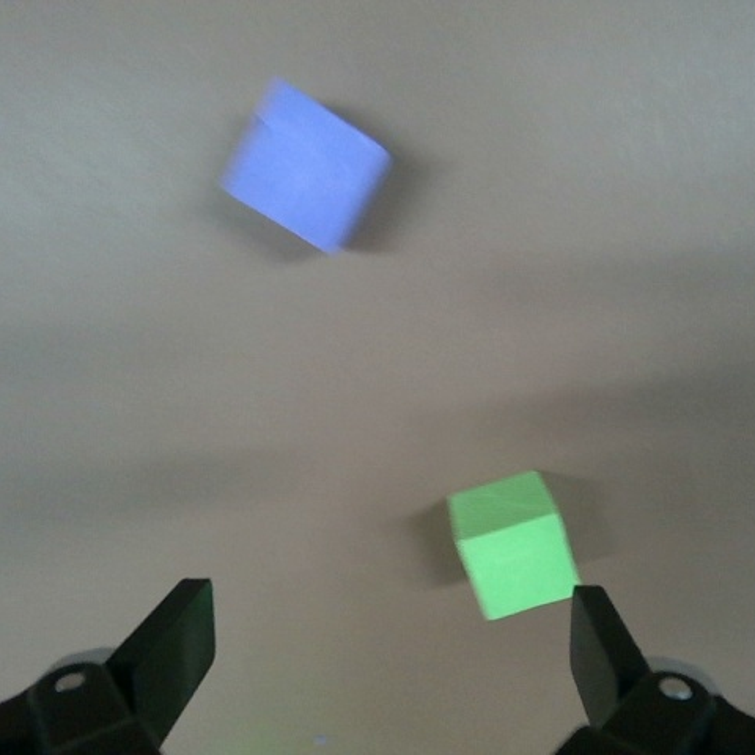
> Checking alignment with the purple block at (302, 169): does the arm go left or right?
My answer: left.
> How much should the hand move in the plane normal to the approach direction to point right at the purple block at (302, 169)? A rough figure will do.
The gripper should go 0.05 m left and 0.15 m up.
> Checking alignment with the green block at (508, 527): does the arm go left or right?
My answer: right.
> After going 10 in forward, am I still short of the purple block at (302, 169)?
no
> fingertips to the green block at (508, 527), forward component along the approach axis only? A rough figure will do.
0.19 m forward.
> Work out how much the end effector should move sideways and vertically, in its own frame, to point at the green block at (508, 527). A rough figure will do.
Aligning the claw with the green block at (508, 527) in gripper coordinates takes 0.06 m right and 0.04 m down.
